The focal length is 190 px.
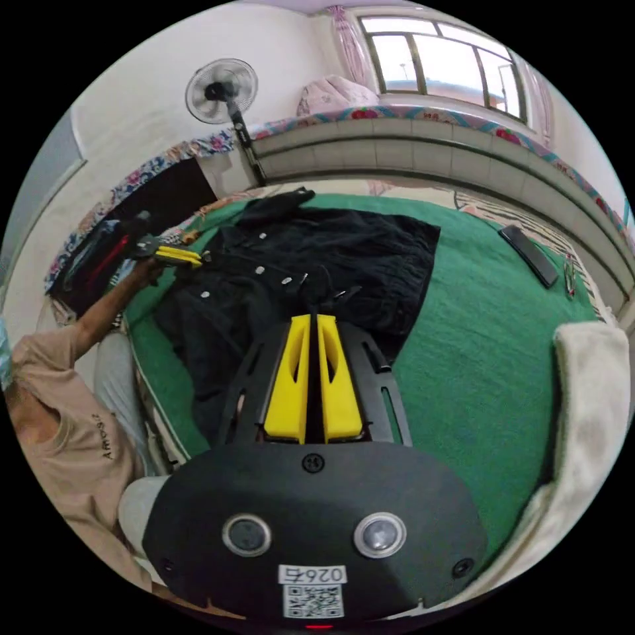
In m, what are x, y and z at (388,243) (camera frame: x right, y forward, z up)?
(0.137, 0.331, 0.154)

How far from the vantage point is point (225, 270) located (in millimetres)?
412

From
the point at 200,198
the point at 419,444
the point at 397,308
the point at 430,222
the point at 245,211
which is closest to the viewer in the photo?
the point at 419,444

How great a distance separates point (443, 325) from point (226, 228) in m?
0.644

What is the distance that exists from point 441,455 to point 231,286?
0.457 m

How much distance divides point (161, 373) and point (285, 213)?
1.658ft

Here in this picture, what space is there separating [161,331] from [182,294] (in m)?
0.111

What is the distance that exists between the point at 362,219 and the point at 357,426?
446 millimetres

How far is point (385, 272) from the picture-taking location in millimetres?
293

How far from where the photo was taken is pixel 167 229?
0.940 meters

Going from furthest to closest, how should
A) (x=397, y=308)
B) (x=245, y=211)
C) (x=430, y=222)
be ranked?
1. (x=245, y=211)
2. (x=430, y=222)
3. (x=397, y=308)

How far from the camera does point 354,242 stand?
359 millimetres

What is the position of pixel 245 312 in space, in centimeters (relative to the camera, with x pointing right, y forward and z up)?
(-13.0, 31.4, 1.6)

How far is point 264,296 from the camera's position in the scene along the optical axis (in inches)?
12.84

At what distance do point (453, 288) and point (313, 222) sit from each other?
0.360 meters

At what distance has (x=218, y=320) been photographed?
0.320 metres

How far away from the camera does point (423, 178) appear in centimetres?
83.2

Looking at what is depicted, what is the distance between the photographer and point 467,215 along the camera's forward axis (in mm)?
347

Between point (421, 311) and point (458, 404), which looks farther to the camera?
point (421, 311)

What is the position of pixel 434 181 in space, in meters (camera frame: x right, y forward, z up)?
(0.701, 0.805, 0.849)

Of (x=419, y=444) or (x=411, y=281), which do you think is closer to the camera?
(x=419, y=444)

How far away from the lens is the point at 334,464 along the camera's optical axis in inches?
1.75

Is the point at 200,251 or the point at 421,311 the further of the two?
the point at 200,251
